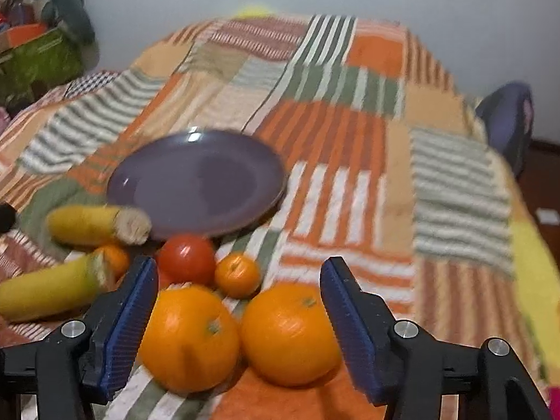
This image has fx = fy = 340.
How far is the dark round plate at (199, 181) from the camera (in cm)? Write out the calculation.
Real span ≈ 18.9 cm
Edge pixels: (107, 189), (285, 177)
Span in the image = √((285 − 107)² + (189 − 177)²) = 178 px
Depth = focal length × real span / span in the image = 340 × 18.9 / 178 = 36.1 cm
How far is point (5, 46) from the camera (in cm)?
117.3
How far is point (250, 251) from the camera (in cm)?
27.6
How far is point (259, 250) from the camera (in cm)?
27.6
